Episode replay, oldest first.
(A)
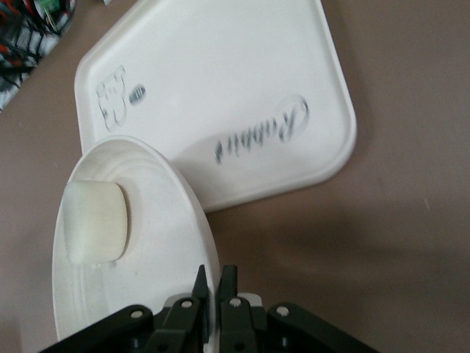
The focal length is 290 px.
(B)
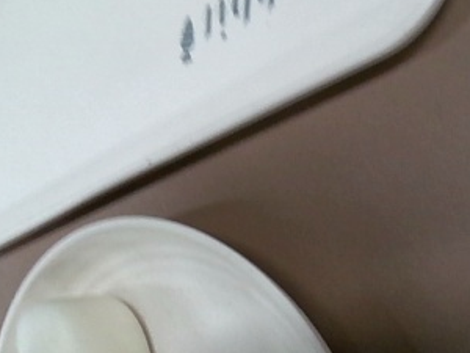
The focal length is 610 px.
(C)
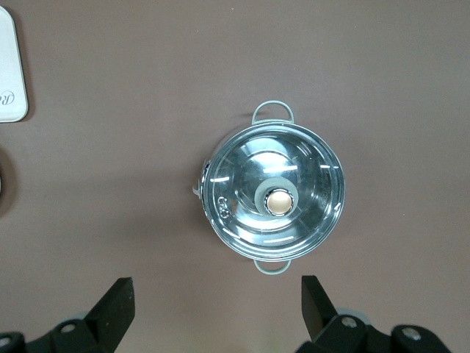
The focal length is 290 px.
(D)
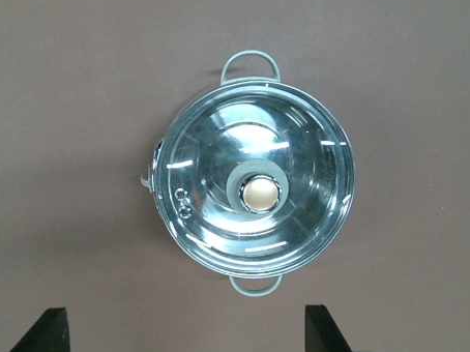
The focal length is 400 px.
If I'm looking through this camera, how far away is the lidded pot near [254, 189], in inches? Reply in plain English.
Looks like 17.0 in.
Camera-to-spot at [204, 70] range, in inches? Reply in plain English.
Its depth is about 22.7 in.
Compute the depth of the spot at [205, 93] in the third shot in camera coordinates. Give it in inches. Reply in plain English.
Around 22.8 in.
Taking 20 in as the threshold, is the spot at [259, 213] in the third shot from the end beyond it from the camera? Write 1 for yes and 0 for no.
0
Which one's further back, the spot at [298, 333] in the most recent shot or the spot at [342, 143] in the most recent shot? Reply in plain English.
That's the spot at [298, 333] in the most recent shot.
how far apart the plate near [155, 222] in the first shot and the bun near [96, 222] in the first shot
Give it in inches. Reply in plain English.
It's about 1.8 in.
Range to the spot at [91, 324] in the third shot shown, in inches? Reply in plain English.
Its depth is about 4.4 in.
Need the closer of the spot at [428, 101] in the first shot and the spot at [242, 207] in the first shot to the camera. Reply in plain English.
I'd say the spot at [428, 101] in the first shot.
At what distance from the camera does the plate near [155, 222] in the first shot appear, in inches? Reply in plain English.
The camera is 8.4 in from the plate near [155, 222] in the first shot.
